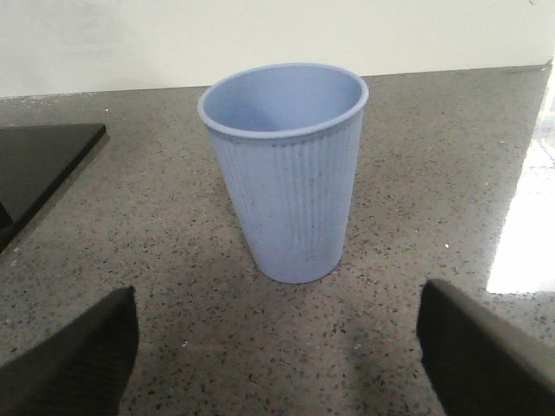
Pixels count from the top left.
**Question:** Tell me which of point (x=150, y=330) and point (x=132, y=326) is more distant from the lens.
**Answer:** Point (x=150, y=330) is deeper.

**Question:** the depth at point (x=242, y=187)? Answer in centimetres.
**Answer:** 20.2 centimetres, roughly.

**Question:** How much distance separates the camera from point (x=431, y=298)? Answer in centimetres.
**Answer:** Close to 10.7 centimetres.

**Question:** I'd like to know the distance between point (x=150, y=330) and point (x=244, y=185). Answer in centimetres.
**Answer:** Best guess: 10.1 centimetres.

**Question:** Depth order question: does point (x=244, y=185) come after point (x=225, y=203) going away from the camera?
**Answer:** nope

**Question:** How far does point (x=291, y=230) lie from the point of view of this shot? Answer in centimetres.
**Answer:** Its depth is about 21.3 centimetres.

